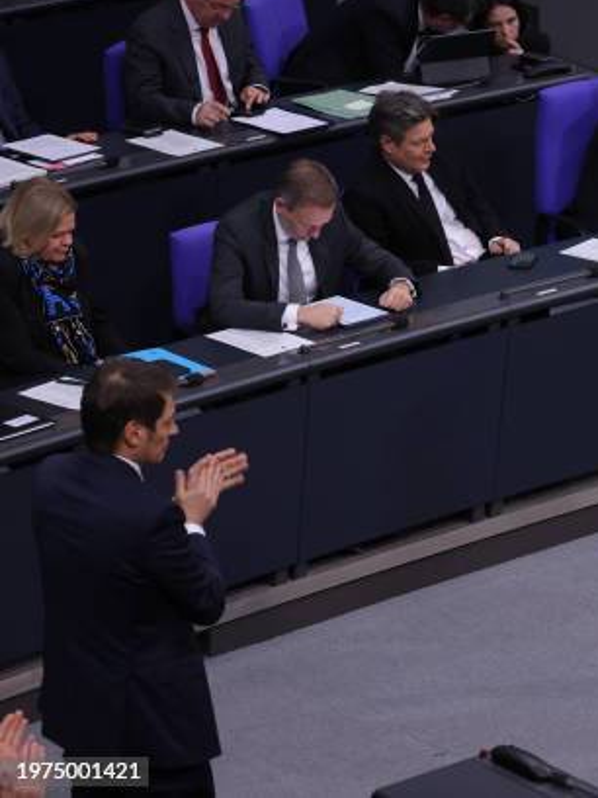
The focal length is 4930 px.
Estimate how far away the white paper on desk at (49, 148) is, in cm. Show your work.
Opposite edges: (0, 144), (98, 149)
True size ~ 31.0 cm
Size in pixels = sqrt((98 - 0)**2 + (149 - 144)**2) = 98 px
Distance from the camera = focal length * true size / size in pixels = 4930 * 31.0 / 98 = 1559.5 cm
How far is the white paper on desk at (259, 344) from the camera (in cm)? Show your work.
Opposite edges: (205, 335), (313, 343)
True size ~ 29.5 cm
Size in pixels = sqrt((313 - 205)**2 + (343 - 335)**2) = 108 px
Distance from the camera = focal length * true size / size in pixels = 4930 * 29.5 / 108 = 1346.6 cm
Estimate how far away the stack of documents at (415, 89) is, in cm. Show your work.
Opposite edges: (363, 87), (451, 97)
True size ~ 30.5 cm
Size in pixels = sqrt((451 - 363)**2 + (97 - 87)**2) = 89 px
Distance from the camera = focal length * true size / size in pixels = 4930 * 30.5 / 89 = 1689.5 cm
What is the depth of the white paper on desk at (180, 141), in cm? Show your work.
Opposite edges: (128, 140), (222, 146)
True size ~ 30.1 cm
Size in pixels = sqrt((222 - 128)**2 + (146 - 140)**2) = 94 px
Distance from the camera = focal length * true size / size in pixels = 4930 * 30.1 / 94 = 1578.6 cm
